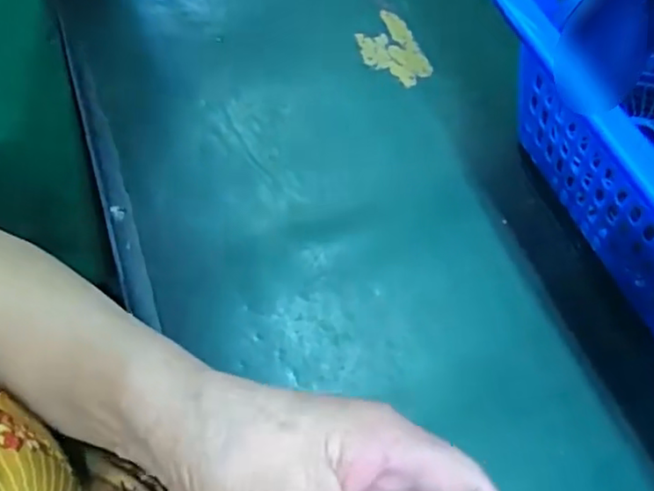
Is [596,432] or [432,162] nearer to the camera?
[596,432]

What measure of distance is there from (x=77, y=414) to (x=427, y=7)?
13.82 inches

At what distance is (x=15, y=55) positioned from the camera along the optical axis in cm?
47.3

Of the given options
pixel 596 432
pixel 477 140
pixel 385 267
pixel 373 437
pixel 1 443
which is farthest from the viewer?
pixel 477 140

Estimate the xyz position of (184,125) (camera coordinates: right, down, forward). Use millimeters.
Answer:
(-90, -77, 385)

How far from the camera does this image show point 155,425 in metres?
0.214

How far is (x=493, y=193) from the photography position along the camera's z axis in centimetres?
36.1

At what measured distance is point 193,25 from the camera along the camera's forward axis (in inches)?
16.89

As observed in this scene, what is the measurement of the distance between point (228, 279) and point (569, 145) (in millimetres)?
195

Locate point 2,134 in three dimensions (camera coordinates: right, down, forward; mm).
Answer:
(-273, -94, 513)

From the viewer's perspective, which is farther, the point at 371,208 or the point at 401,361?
the point at 371,208

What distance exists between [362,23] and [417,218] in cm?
16.7

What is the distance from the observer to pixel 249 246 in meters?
0.344

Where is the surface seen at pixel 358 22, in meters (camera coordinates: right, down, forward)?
(0.023, -0.162, 0.433)

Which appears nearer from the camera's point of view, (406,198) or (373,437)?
(373,437)

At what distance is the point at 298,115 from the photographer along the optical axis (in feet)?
1.295

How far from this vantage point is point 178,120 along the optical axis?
38.9 centimetres

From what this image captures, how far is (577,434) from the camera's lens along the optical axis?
294mm

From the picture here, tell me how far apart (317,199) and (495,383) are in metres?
0.145

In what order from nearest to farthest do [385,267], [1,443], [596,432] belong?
[1,443] → [596,432] → [385,267]

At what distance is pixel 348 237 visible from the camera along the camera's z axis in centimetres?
34.9

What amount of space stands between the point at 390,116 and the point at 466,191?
2.94 inches

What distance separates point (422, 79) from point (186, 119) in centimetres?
16.0
